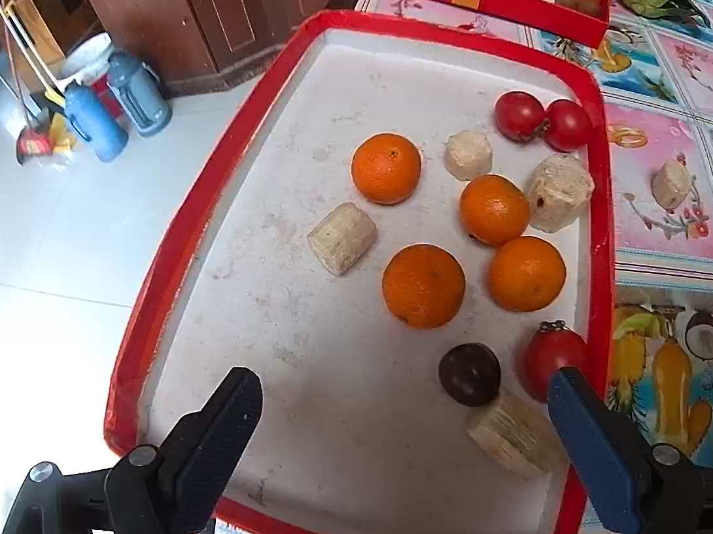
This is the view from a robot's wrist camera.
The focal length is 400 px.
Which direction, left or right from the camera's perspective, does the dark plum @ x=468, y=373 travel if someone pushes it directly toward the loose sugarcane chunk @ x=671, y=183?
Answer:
Right
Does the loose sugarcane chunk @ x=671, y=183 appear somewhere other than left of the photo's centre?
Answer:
Yes
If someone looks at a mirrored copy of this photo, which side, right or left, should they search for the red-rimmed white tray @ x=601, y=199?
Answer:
Left
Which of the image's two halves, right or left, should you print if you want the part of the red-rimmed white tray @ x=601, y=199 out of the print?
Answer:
Left
